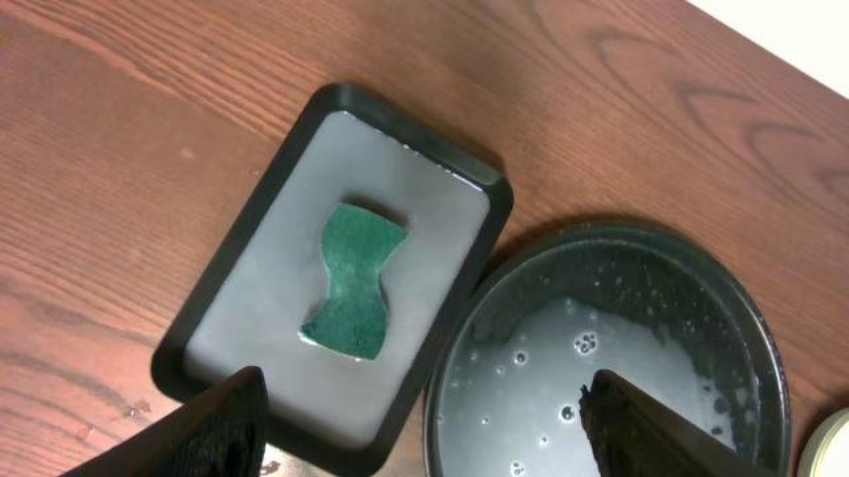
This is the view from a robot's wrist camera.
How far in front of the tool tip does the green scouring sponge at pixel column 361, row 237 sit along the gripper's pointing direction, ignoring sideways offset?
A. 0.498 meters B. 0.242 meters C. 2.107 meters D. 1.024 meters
B. 0.242 meters
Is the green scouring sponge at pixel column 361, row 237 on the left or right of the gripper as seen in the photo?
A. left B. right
A. left
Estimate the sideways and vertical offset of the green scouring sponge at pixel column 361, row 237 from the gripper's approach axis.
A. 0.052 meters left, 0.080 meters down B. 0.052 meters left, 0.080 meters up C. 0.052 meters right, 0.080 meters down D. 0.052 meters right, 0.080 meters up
A. 0.052 meters left, 0.080 meters down
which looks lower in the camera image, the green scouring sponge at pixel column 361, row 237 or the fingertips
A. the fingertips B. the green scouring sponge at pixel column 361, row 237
A. the fingertips
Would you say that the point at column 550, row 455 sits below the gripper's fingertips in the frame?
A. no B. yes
B. yes
